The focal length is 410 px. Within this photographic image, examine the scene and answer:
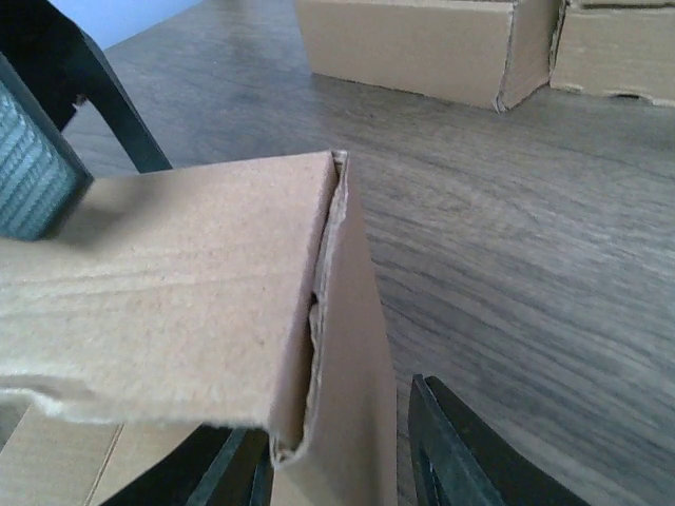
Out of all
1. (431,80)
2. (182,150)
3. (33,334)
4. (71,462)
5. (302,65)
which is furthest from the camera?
(302,65)

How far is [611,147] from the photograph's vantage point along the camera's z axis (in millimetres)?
221

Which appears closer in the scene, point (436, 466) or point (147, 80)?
point (436, 466)

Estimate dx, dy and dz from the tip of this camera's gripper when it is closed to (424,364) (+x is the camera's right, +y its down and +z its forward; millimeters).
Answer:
(33, 8, 62)

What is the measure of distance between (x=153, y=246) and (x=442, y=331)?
12.4cm

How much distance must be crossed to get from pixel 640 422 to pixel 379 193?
0.504ft

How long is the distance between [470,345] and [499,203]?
0.276ft

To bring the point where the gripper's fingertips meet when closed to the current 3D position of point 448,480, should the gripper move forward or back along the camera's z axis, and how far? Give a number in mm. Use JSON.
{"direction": "back", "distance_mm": 29}

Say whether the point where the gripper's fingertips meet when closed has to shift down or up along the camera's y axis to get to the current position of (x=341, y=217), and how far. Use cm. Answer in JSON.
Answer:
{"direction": "up", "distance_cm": 4.1}

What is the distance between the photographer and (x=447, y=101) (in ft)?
0.941

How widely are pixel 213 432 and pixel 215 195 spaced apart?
4.3 cm

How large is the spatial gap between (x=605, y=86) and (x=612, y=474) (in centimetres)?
22.7

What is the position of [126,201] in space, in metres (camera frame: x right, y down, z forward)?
(-0.044, -0.011, 0.085)

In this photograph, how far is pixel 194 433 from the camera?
0.068m

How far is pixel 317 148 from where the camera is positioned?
278 mm

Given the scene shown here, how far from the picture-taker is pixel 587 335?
152 millimetres

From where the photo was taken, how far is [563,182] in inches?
8.25

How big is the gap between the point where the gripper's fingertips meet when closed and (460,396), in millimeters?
69

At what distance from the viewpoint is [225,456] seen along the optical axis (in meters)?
0.061

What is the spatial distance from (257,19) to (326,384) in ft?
1.831

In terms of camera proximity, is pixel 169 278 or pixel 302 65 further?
pixel 302 65

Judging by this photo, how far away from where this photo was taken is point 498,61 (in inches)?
9.57

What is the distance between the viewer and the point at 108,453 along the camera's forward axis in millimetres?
158

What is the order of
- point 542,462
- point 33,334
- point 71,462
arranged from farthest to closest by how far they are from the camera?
point 71,462, point 542,462, point 33,334

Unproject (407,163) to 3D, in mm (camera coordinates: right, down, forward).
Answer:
(43, -53, 246)

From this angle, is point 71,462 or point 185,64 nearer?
point 71,462

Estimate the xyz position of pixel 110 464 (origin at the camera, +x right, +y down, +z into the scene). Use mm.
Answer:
(-86, 80, 155)
